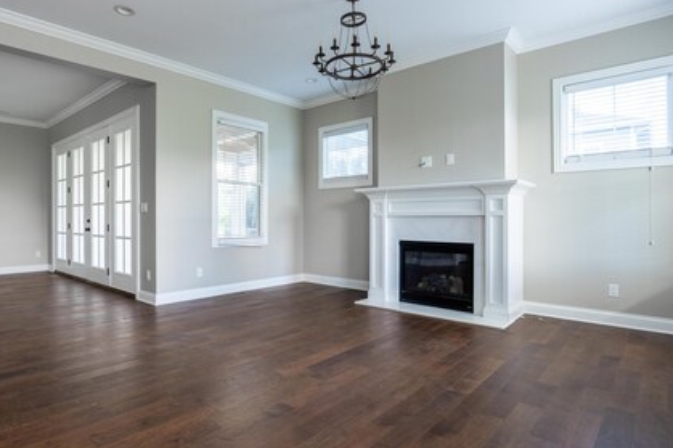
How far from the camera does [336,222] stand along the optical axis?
6.81 m

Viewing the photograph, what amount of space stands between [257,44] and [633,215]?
406 cm

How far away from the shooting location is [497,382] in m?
2.86

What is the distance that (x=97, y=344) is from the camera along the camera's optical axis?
3269 mm

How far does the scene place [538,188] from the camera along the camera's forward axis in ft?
16.6

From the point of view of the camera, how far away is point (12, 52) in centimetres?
393

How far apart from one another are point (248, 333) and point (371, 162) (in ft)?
11.3

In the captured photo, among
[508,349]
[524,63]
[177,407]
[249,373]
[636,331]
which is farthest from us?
[524,63]

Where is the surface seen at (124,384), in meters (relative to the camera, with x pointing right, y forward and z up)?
(-1.32, 2.47, -1.00)

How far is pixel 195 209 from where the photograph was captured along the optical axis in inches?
217

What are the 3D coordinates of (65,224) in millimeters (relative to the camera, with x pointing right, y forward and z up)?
(-4974, 7376, 13)

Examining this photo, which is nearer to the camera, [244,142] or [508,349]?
[508,349]

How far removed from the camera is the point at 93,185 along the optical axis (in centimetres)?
648

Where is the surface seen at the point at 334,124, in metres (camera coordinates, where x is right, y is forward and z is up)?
(-0.09, 6.89, 1.47)

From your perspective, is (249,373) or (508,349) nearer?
(249,373)

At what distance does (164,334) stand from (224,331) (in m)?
0.54

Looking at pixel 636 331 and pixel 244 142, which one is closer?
pixel 636 331

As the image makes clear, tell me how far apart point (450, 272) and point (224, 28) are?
11.5ft

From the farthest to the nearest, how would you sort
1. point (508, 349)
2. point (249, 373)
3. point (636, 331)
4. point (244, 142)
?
point (244, 142) → point (636, 331) → point (508, 349) → point (249, 373)

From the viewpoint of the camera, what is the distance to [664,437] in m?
2.25

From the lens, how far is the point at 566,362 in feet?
11.1

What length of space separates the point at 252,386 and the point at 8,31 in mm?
3915

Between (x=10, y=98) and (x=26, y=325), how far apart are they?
14.2 ft
